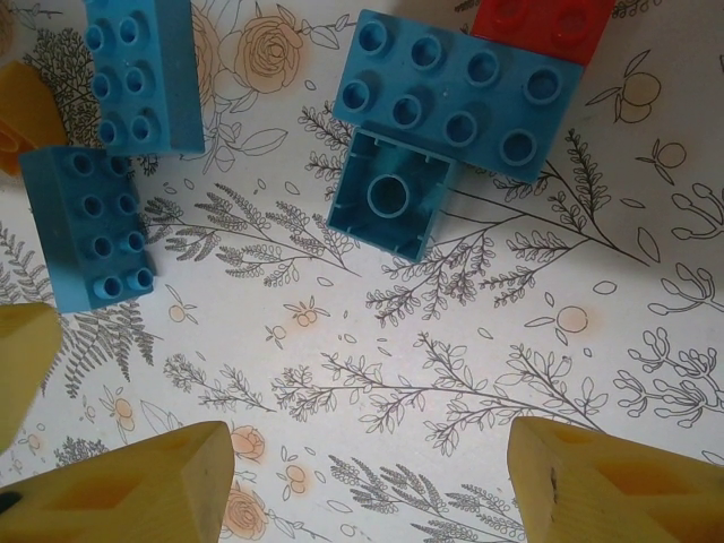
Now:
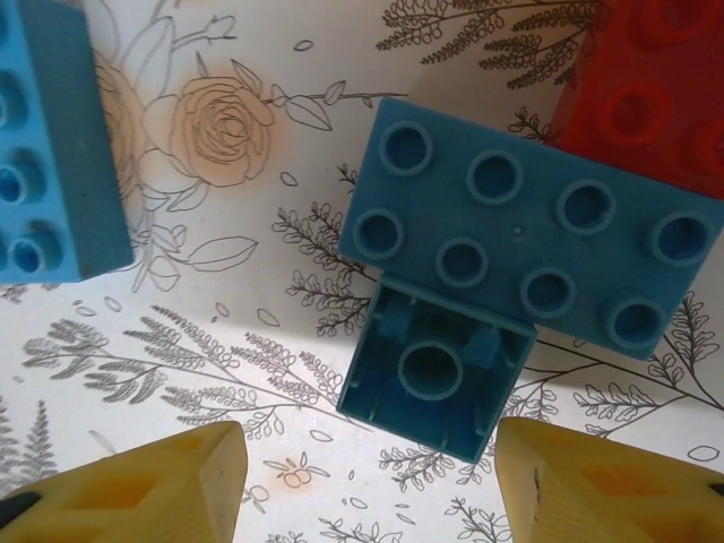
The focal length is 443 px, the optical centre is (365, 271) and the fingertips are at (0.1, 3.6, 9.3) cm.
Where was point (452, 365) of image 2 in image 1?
[402, 190]
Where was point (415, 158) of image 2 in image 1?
[377, 44]
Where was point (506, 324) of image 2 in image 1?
[434, 154]
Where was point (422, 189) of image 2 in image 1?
[381, 64]
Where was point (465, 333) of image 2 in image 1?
[412, 169]
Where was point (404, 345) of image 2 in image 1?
[371, 177]
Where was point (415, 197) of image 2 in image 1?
[377, 70]
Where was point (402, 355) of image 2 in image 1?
[370, 185]
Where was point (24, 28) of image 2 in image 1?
out of view
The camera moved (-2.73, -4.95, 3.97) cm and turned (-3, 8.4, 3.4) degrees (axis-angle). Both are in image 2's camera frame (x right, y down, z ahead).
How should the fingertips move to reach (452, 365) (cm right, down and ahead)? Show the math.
In image 1: (402, 190)
Lens distortion: small
Corrected for the turn = (402, 190) rotated by (3, -8.4, -3.4) degrees = (331, 166)
Disparity in y = 166 - 365 = -199 px
Pixels from centre = 166 - 271 = -105 px
Depth = (focal length * move down - pixels from centre * move ahead) / disparity = (443 * (-4.95) - (-105) * 3.97) / (-199) = (-2192.85 - (-416.85)) / (-199) = -1776 / (-199) = 8.9 cm
Right of the camera = (x - centre x) * depth / focal length = (452 - 365) * 8.9 / 443 = 1.7 cm
Down from the camera = (y - centre y) * depth / focal length = (365 - 271) * 8.9 / 443 = 1.9 cm
From the fingertips = (right, down, depth) - fingertips = (1.7, 1.9, 8.9) - (0.1, 3.6, 9.3) = (1.6, -1.7, -0.4) cm
Between the fingers? maybe
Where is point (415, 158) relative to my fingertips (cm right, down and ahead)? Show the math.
In image 1: (377, 44)
Lens distortion: small
Corrected for the turn = (377, 44) rotated by (3, -8.4, -3.4) degrees = (296, 13)
Disparity in y = 13 - 158 = -145 px
Pixels from centre = 13 - 271 = -258 px
Depth = (focal length * move down - pixels from centre * move ahead) / disparity = (443 * (-4.95) - (-258) * 3.97) / (-145) = (-2192.85 - (-1024.26)) / (-145) = -1168.59 / (-145) = 8.1 cm
Right of the camera = (x - centre x) * depth / focal length = (415 - 365) * 8.1 / 443 = 0.9 cm
Down from the camera = (y - centre y) * depth / focal length = (158 - 271) * 8.1 / 443 = -2.1 cm
From the fingertips = (right, down, depth) - fingertips = (0.9, -2.1, 8.1) - (0.1, 3.6, 9.3) = (0.8, -5.7, -1.2) cm
Between the fingers? no
